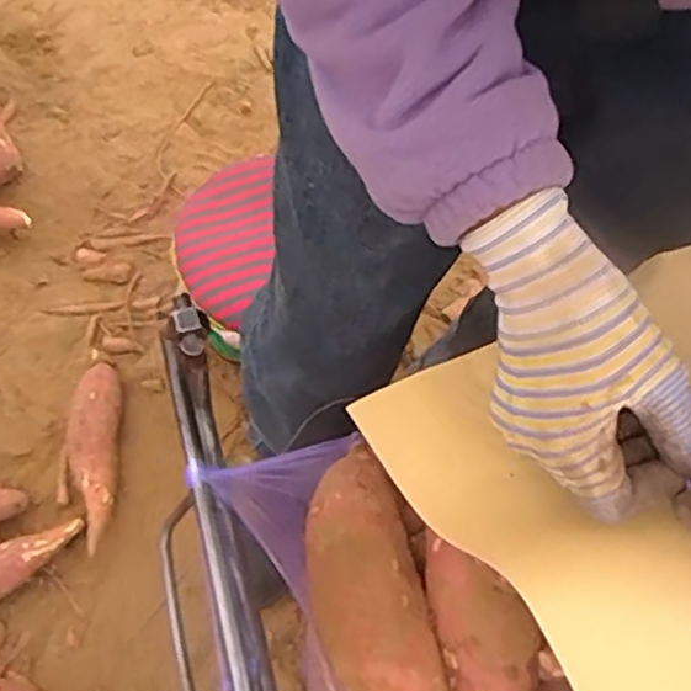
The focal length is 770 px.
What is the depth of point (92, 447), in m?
0.960
